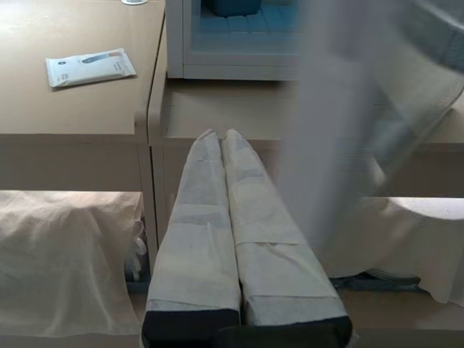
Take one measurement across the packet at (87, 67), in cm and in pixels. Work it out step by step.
True size ≈ 12.0 cm
Opposite edges: (48, 73), (130, 62)
Size in pixels = sqrt((130 - 48)^2 + (73 - 62)^2) = 83 px
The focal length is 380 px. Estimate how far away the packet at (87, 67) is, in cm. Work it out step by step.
Distance from the camera = focal length * true size / size in pixels = 380 * 12.0 / 83 = 54.9 cm
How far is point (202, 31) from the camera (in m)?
0.545
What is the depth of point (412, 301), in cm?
82.4
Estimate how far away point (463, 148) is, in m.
0.454
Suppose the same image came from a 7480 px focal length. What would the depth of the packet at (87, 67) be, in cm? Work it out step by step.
Distance from the camera = focal length * true size / size in pixels = 7480 * 12.0 / 83 = 1081.4 cm
